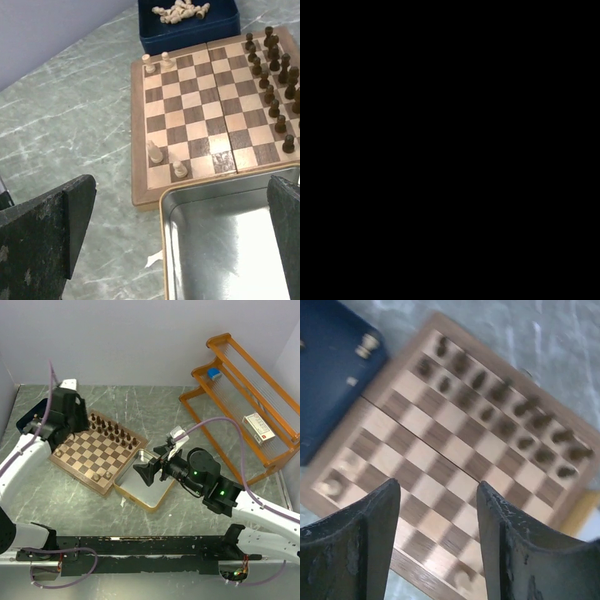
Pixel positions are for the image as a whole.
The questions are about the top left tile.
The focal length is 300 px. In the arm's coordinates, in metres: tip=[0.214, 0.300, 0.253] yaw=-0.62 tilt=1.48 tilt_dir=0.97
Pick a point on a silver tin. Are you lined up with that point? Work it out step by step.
Silver tin: at (225, 251)
Spot straight below the gripper: (224, 280)
Offset right in the image ≈ 0.003 m
Offset up in the image ≈ 0.032 m
Image right, in the arm's axes = (cos(yaw), sin(yaw)) = (cos(-0.62), sin(-0.62)) = (0.814, -0.581)
Image up, in the arm's axes = (-sin(yaw), cos(yaw)) = (0.581, 0.814)
Move = offset right × image right + offset up × image up = 0.003 × (0.814, -0.581) + 0.032 × (0.581, 0.814) = (0.021, 0.024) m
Target = tip + move = (0.214, 0.300) + (0.021, 0.024) = (0.235, 0.324) m
Length of the move = √(0.021² + 0.024²) = 0.032 m
Lined up (within 0.02 m)? 0.032 ≥ 0.02, so no
